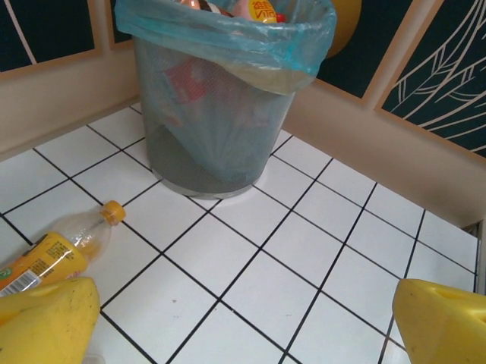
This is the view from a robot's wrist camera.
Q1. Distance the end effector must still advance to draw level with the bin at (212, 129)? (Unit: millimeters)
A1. approx. 304 mm

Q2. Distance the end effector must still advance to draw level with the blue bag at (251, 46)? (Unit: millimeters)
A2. approx. 235 mm

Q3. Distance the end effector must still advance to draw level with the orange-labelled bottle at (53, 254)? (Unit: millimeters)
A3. approx. 184 mm

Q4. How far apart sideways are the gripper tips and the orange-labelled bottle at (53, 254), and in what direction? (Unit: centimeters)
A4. left: 20.6 cm

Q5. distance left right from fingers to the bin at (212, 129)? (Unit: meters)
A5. left: 0.039 m

